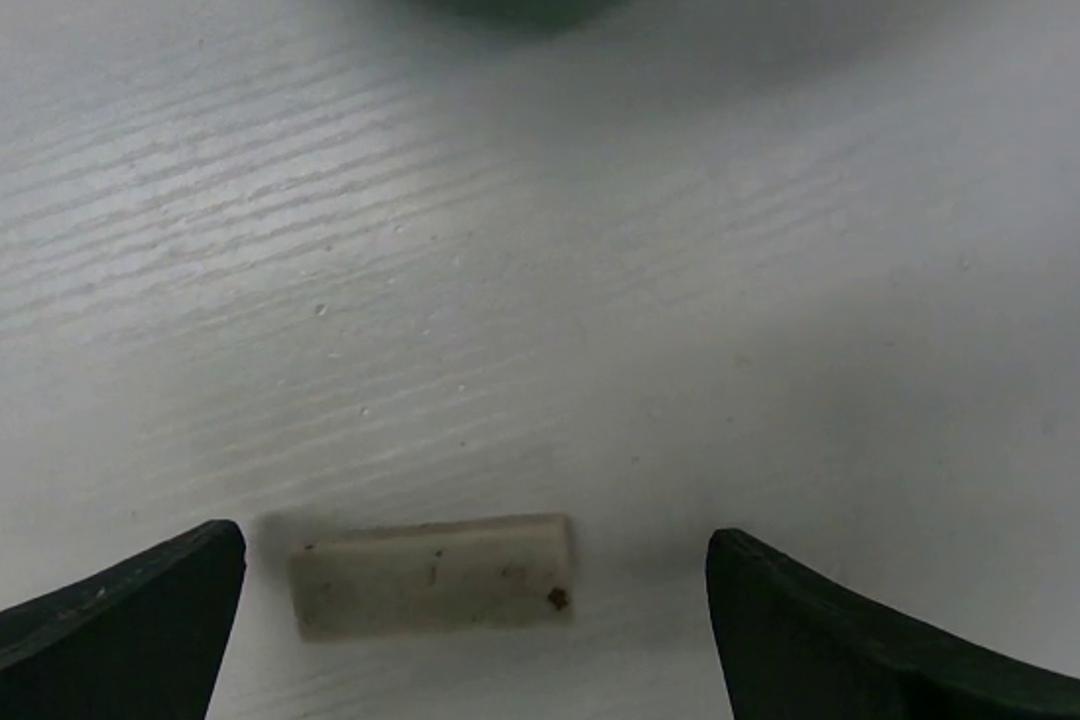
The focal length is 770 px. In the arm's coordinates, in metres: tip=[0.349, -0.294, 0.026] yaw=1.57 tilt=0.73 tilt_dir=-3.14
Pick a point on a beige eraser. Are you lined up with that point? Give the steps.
Beige eraser: at (490, 573)
Going straight down, the gripper lands at: (469, 540)
Offset right in the image ≈ 0.004 m
Offset up in the image ≈ -0.005 m
Image right, in the arm's axes = (cos(yaw), sin(yaw)) = (cos(1.57), sin(1.57)) = (0.001, 1.000)
Image up, in the arm's axes = (-sin(yaw), cos(yaw)) = (-1.000, 0.001)
Move = offset right * image right + offset up * image up = 0.004 * (0.001, 1.000) + (-0.005) * (-1.000, 0.001) = (0.005, 0.004) m
New position = tip + move = (0.349, -0.294) + (0.005, 0.004) = (0.354, -0.290) m
Length of the move = sqrt(0.005^2 + 0.004^2) = 0.006 m
Lined up (within 0.02 m)? 0.006 < 0.02, so yes
